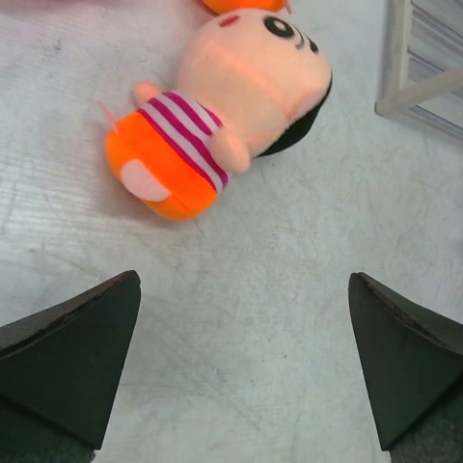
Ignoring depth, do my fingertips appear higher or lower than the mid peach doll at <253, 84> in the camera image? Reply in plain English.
In the camera image, the fingertips appear lower than the mid peach doll at <253, 84>.

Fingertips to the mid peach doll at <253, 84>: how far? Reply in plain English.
Roughly 14.4 cm.

